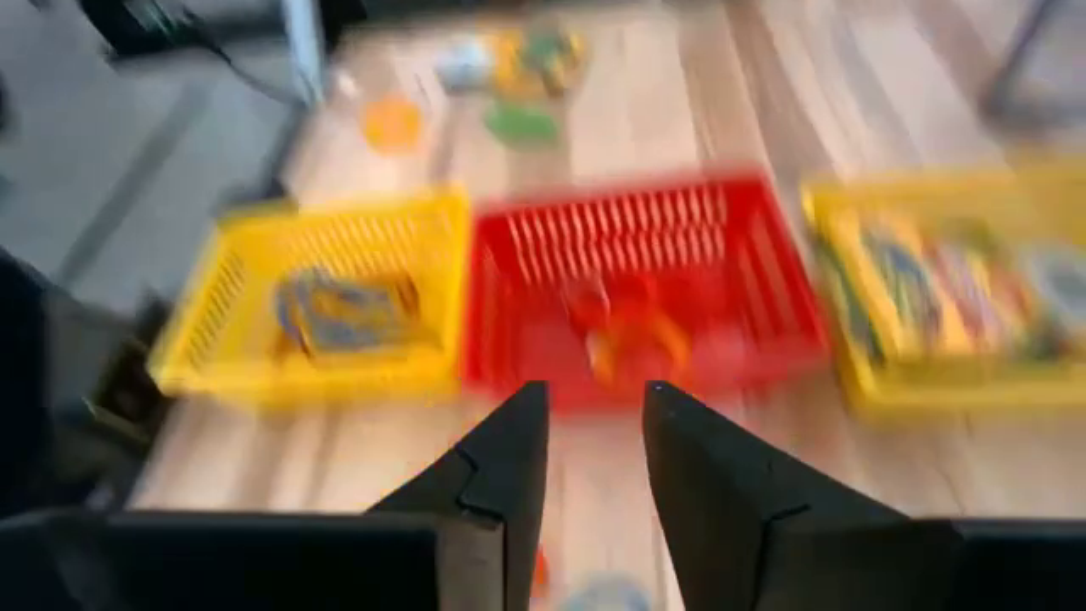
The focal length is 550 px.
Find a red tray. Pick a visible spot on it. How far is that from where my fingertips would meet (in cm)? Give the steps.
Where the fingertips would meet: at (596, 401), depth ~ 10.9 cm
Red tray: at (681, 240), depth ~ 30.7 cm
Ahead = object depth - fingertip depth = 30.7 - 10.9 = 19.8 cm
Right of the fingertips ~ 6.6 cm
Down from the fingertips ~ -5.6 cm
Distance = sqrt(ahead**2 + right**2 + down**2) = sqrt(19.8**2 + 6.6**2 + (-5.6)**2) = 21.6 cm
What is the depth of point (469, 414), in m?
0.289
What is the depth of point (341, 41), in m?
0.558
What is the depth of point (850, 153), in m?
0.351
